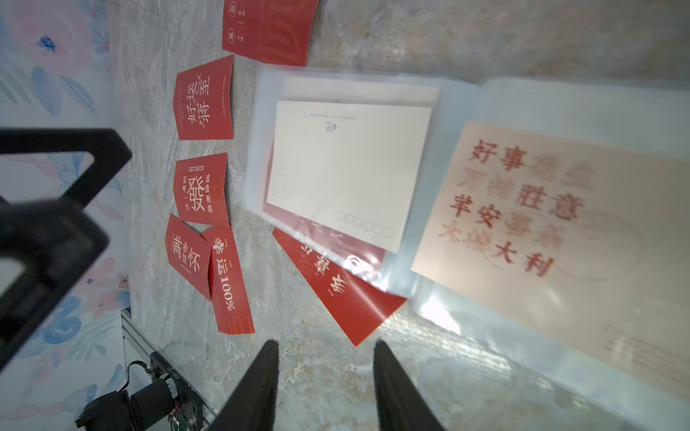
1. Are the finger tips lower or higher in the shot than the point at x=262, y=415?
higher
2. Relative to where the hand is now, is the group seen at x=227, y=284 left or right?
left
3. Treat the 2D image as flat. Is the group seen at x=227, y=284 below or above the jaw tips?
above
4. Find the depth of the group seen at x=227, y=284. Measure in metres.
0.339
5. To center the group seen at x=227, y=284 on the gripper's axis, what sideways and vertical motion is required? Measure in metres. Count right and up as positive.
(-0.146, -0.144)
